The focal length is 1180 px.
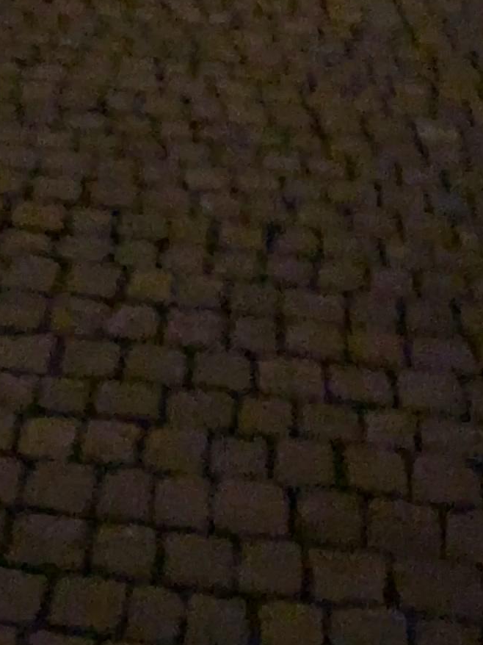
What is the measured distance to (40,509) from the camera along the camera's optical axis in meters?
1.69

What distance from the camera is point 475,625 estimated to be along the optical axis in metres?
1.63

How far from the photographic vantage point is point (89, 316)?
6.70ft

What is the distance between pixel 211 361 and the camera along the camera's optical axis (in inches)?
77.3

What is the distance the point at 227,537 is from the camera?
1691mm

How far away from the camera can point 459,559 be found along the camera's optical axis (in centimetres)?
172

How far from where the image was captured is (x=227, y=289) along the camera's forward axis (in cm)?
214

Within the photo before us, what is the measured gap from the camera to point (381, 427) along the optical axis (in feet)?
6.15

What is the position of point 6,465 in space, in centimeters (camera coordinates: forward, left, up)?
(175, 35, -22)

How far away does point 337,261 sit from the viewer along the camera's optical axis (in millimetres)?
2251
